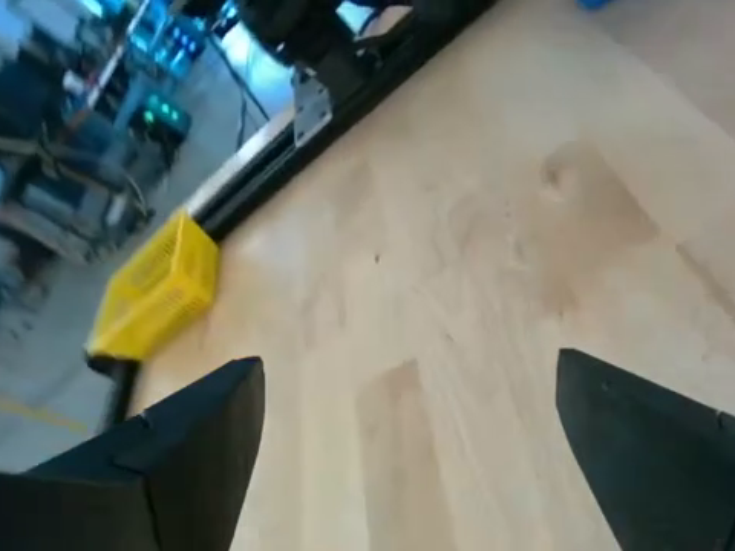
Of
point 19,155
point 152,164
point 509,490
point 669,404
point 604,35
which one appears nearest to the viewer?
point 669,404

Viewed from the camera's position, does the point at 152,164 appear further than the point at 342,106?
Yes

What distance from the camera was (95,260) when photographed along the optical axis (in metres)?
4.526

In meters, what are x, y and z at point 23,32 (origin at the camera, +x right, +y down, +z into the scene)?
(-2.941, -2.075, 4.176)

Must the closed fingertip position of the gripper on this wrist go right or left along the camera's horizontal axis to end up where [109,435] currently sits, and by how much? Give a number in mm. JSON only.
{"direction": "left", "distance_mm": 44}

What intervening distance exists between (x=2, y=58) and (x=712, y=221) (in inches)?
209.80

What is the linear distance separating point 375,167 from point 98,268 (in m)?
4.592

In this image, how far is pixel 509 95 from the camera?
1.142 feet

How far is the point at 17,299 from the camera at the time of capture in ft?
15.049

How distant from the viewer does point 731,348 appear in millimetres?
185

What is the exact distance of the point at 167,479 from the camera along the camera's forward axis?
0.208ft

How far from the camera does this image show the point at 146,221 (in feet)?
13.406

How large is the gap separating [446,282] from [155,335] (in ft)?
1.146

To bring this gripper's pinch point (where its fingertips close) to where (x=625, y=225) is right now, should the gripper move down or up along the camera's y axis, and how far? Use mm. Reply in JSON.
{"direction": "up", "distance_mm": 44}

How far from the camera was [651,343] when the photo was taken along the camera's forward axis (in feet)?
0.671

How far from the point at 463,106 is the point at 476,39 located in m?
0.078

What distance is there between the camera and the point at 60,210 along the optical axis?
13.706ft

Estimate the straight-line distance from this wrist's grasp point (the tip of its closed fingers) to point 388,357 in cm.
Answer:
19.4

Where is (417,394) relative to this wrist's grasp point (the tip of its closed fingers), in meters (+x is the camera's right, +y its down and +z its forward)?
(0.019, 0.045, 0.163)

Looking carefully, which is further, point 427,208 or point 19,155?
point 19,155

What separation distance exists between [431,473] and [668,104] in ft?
0.732

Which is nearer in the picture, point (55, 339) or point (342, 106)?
point (342, 106)

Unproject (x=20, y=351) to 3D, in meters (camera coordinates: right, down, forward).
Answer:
(-3.258, 0.712, 4.561)

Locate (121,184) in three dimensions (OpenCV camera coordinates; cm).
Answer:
(-216.7, -80.2, 432.7)

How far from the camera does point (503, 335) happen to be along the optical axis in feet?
0.836

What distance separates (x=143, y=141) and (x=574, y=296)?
4.871 meters

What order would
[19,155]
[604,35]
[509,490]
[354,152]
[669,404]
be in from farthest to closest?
[19,155]
[354,152]
[604,35]
[509,490]
[669,404]
